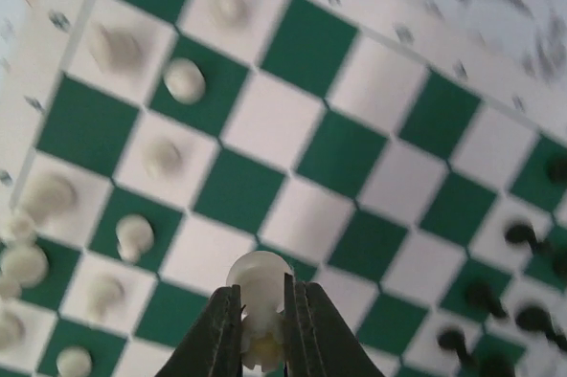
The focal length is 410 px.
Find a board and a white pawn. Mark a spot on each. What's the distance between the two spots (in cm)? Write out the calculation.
Board: at (368, 139), depth ≈ 19.8 cm
White pawn: at (133, 230), depth ≈ 19.1 cm
Gap across the image ≈ 11.9 cm
Depth gap = 19.8 − 19.1 = 0.7 cm
Straight-line distance = √(gap across the image² + depth gap²) = √(11.9² + 0.7²) = 11.9 cm
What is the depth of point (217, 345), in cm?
6.6
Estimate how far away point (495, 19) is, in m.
0.193
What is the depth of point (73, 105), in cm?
17.7
